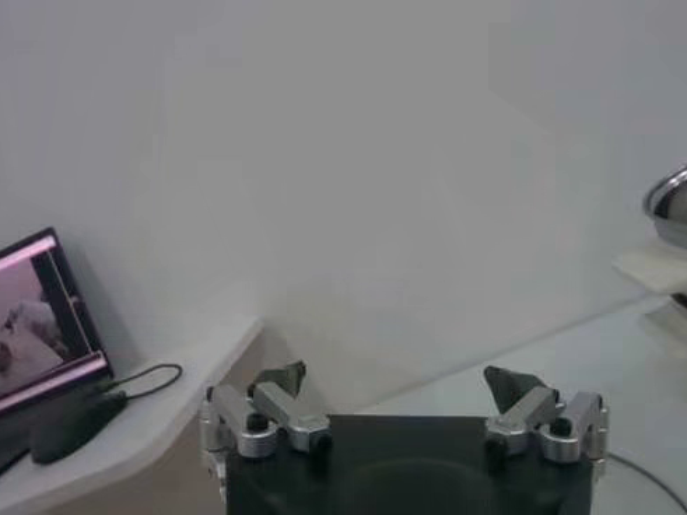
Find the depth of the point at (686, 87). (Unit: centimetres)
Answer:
57.0 cm
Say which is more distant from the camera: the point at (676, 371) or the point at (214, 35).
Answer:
the point at (214, 35)
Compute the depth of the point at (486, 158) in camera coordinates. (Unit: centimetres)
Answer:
62.8 cm
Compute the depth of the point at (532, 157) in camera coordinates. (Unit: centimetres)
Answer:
61.9 cm
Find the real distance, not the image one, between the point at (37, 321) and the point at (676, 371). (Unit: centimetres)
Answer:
88.1 cm
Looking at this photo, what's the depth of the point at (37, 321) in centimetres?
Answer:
74.0 cm
